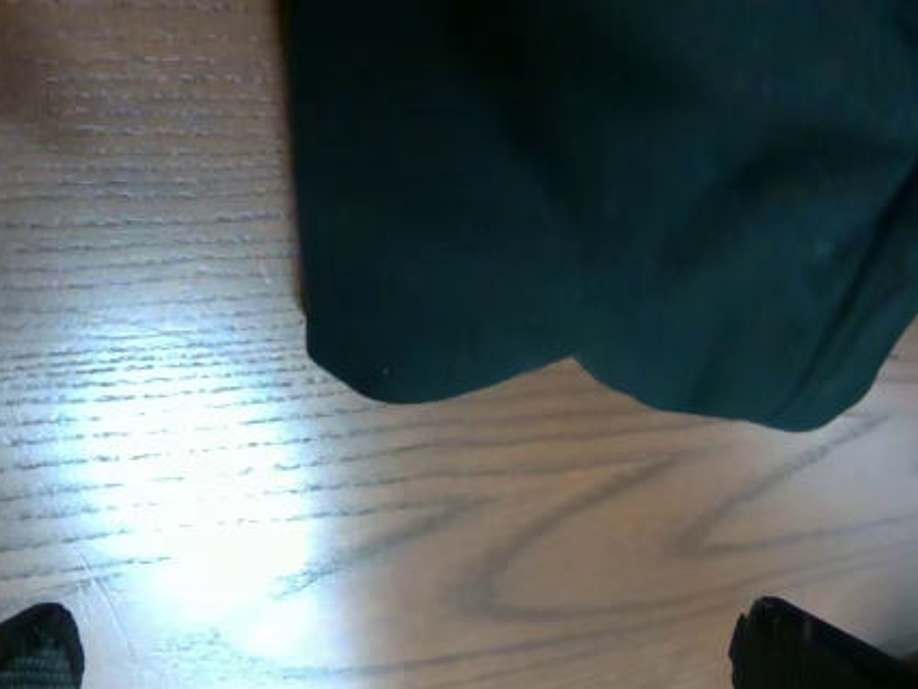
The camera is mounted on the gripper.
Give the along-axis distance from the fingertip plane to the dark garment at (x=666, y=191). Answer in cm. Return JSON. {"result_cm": 11.7}
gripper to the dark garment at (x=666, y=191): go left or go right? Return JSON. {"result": "right"}
